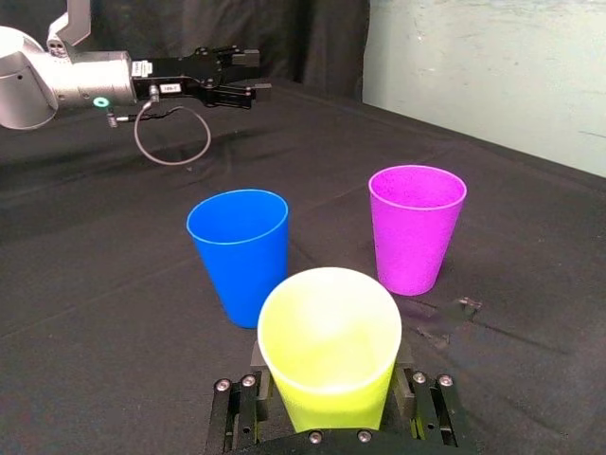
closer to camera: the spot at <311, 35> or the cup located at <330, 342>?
The cup located at <330, 342>
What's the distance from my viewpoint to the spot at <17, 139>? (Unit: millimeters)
Around 632 mm
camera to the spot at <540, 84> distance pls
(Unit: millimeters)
Around 669 mm
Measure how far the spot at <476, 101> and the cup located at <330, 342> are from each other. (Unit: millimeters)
Around 769 mm
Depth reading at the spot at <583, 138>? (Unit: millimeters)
Around 640 mm
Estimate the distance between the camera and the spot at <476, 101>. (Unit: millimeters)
Around 785 mm
